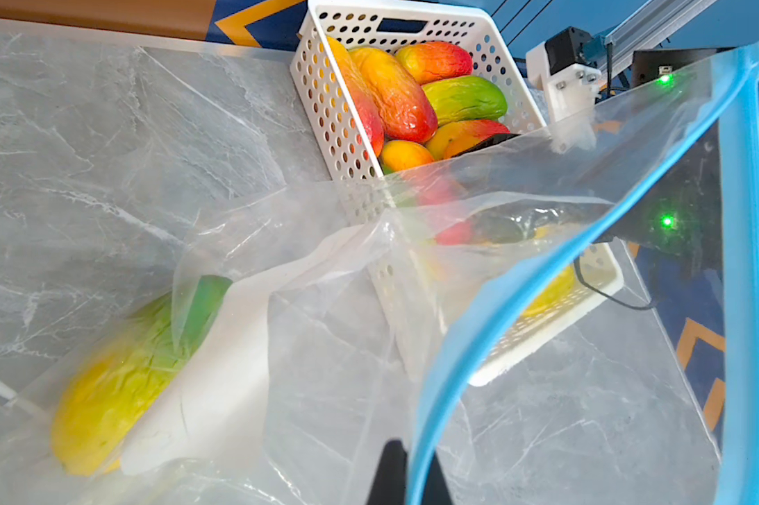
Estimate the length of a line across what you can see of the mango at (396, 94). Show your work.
Physical size ~ 10.3 cm
Edges: (375, 48), (419, 143)
Apparent size = sqrt((419 - 375)**2 + (143 - 48)**2) = 105 px
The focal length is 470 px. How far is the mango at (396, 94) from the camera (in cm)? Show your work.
Depth = focal length * physical size / apparent size = 470 * 10.3 / 105 = 46.1 cm
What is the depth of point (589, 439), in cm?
50.6
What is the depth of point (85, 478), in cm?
27.0
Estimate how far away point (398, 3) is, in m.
0.482
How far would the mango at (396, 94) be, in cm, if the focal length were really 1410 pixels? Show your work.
Depth = focal length * physical size / apparent size = 1410 * 10.3 / 105 = 138.3 cm
